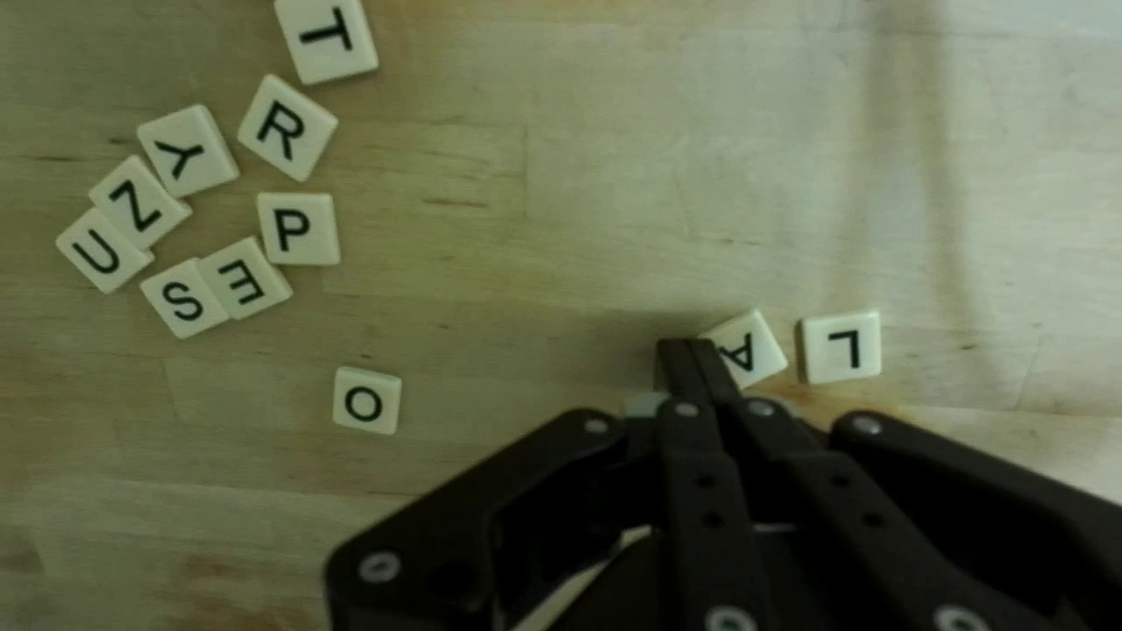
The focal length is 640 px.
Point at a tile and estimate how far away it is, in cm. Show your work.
Position in the image: (754, 350)
Edge pixels: (727, 320), (760, 380)
Size in pixels = √((760 - 727)² + (380 - 320)²) = 68 px
Actual size ≈ 1.9 cm
Distance from the camera = focal length × actual size / size in pixels = 640 × 1.9 / 68 = 17.9 cm
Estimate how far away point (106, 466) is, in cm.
20.8
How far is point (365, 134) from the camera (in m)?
0.158
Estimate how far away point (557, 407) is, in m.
0.186
